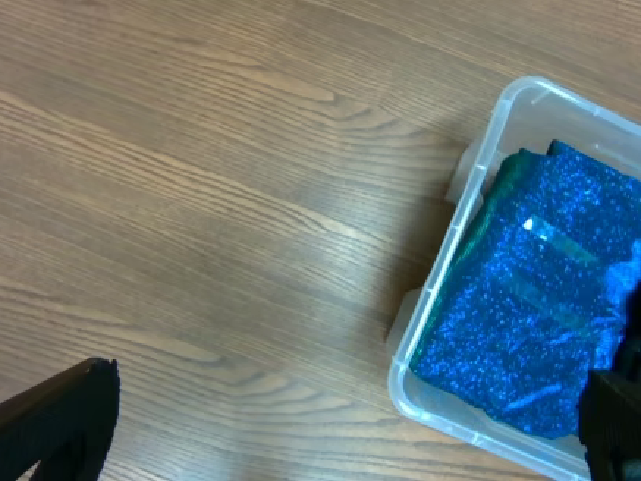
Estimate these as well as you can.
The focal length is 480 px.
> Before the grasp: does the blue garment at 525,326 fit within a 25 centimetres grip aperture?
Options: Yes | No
Yes
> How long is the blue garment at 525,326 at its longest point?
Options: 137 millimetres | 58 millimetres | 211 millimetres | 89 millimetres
211 millimetres
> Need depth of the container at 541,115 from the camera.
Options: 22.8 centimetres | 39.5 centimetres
39.5 centimetres
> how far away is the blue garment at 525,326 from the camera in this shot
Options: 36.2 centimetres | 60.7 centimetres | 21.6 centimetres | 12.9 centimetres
36.2 centimetres
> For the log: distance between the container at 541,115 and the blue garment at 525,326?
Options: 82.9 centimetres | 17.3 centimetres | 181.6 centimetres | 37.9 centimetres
17.3 centimetres
